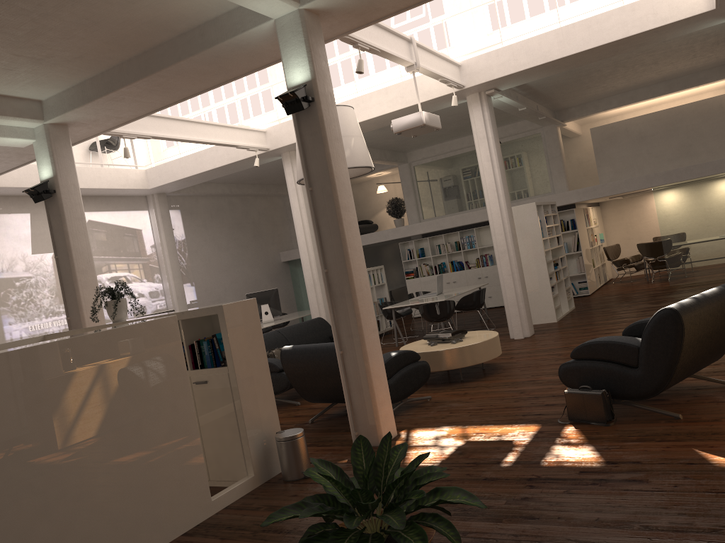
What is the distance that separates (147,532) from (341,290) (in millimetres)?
3129

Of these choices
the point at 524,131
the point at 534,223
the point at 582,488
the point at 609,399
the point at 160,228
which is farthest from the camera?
the point at 524,131

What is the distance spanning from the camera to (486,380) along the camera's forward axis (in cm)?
940

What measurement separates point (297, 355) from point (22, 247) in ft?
29.6

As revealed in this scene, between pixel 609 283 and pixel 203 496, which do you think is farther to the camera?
pixel 609 283

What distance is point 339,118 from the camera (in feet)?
34.2

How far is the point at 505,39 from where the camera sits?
1253 centimetres

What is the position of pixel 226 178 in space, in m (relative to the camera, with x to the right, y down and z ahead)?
(-4.08, -2.80, 18.91)

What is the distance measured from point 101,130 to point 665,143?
566 inches

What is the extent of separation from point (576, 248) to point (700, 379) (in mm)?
10852

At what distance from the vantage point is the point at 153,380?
5.54 m

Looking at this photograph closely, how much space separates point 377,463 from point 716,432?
3.40 m

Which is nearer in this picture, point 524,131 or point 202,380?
point 202,380

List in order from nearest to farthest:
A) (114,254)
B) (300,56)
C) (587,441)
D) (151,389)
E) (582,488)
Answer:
(582,488)
(151,389)
(587,441)
(300,56)
(114,254)

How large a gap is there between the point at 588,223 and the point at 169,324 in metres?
16.2

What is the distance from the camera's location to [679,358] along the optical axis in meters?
5.96

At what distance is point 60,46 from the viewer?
761 centimetres

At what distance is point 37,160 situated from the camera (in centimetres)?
955

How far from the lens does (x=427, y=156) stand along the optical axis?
65.7ft

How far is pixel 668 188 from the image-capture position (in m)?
16.3

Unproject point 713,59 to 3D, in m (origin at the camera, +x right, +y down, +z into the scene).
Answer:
(8.35, -5.06, 14.94)

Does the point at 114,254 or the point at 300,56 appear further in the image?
the point at 114,254

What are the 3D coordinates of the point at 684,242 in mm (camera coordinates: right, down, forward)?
(8345, -760, 16247)
